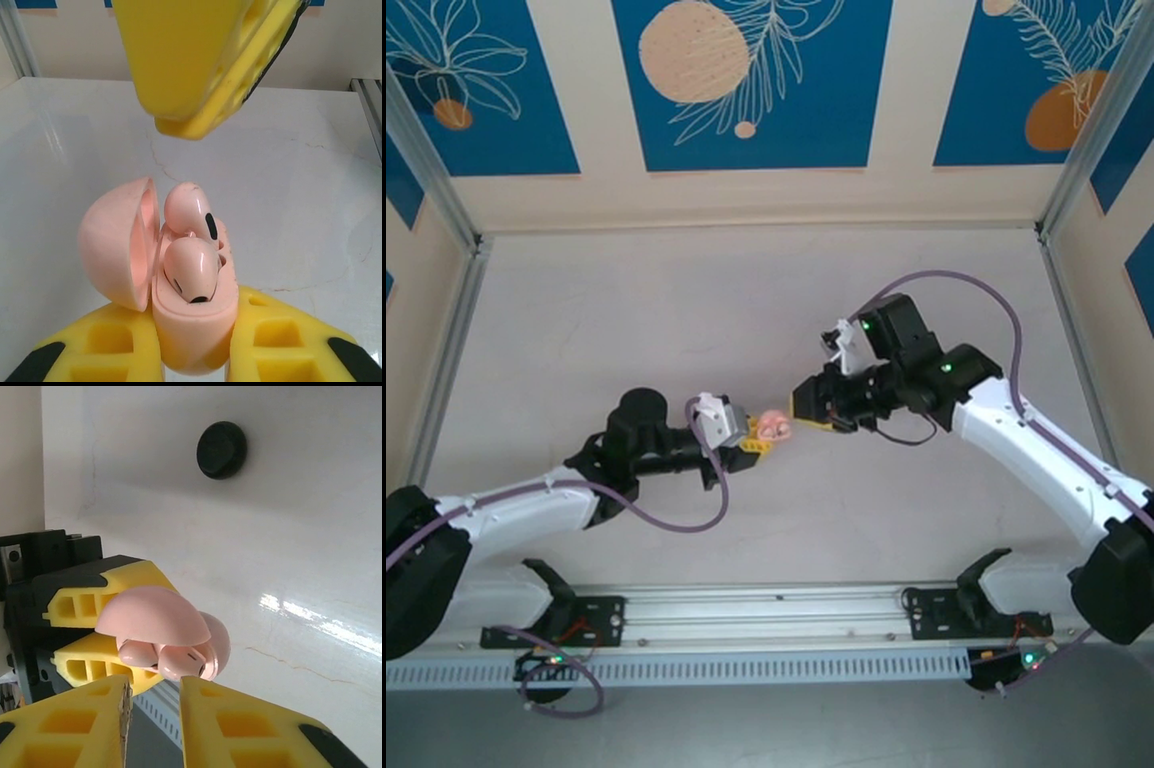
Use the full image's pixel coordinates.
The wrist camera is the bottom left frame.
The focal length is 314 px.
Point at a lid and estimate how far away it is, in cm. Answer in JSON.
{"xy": [148, 613], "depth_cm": 10.7}
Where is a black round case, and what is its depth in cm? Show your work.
Location: (221, 450)
Edges: (221, 421), (221, 479)
Size in the image = 479 − 421 = 58 px
True size ≈ 4.8 cm
Distance from the camera = focal length × true size / size in the image = 314 × 4.8 / 58 = 26.0 cm
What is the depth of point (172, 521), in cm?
35.9
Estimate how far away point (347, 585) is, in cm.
22.8
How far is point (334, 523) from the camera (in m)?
0.228
